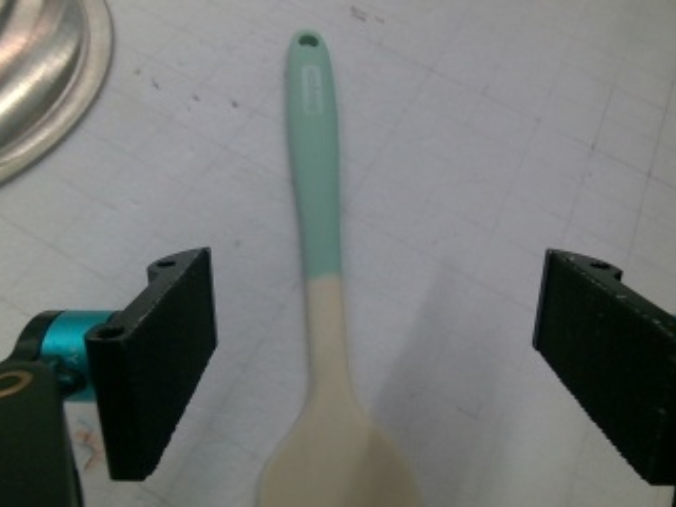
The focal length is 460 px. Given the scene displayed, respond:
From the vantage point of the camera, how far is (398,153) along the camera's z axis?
0.560 feet

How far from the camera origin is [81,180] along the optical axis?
14.9 centimetres

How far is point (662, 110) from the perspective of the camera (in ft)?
0.65

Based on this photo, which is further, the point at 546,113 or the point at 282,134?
the point at 546,113

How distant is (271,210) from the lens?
0.15m

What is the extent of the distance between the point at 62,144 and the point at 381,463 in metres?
0.14

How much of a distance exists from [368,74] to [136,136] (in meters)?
0.09

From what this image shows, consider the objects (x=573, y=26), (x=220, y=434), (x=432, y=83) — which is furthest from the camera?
(x=573, y=26)

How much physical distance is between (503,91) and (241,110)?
0.354ft

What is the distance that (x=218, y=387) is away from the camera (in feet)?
0.42

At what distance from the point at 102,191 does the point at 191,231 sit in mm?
33

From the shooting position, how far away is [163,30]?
182 mm

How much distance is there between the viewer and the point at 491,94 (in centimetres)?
19.0

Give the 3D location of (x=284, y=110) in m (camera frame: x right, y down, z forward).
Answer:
(-0.020, -0.054, 0.173)

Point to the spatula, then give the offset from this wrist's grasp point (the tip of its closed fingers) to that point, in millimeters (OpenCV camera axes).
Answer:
[324, 212], offset (-13, -21, 38)

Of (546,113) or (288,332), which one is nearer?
(288,332)

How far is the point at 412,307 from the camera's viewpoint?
0.479 feet

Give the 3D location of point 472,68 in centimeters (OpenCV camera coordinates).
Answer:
(5.7, -7.8, 19.5)
